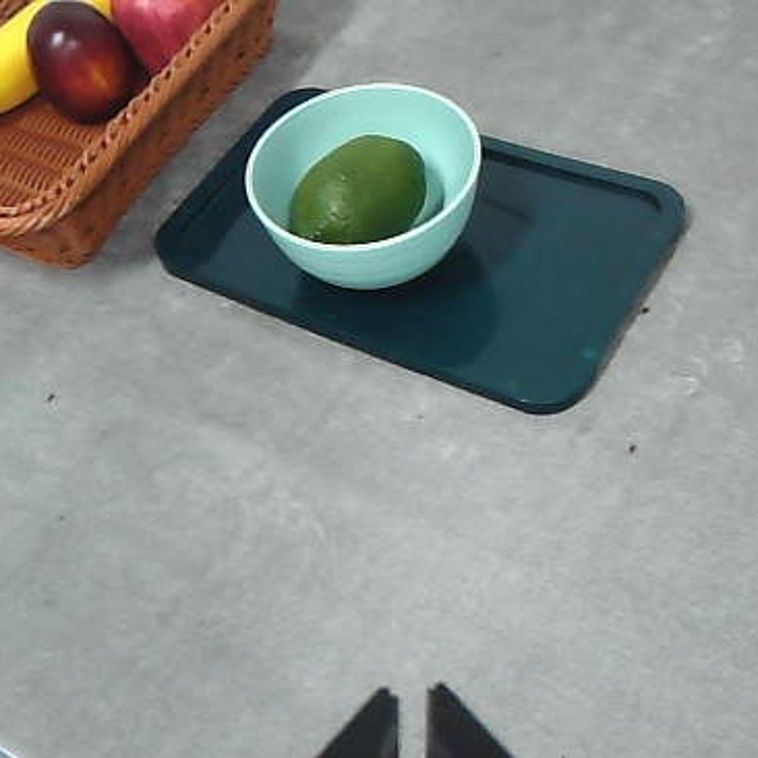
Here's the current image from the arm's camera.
### For this image, determine the depth of the teal bowl.
49.9 cm

### At what distance from the camera does the tray near column 518, row 319 appear?
48.6 cm

### open gripper how much for the teal bowl?
11.9 cm

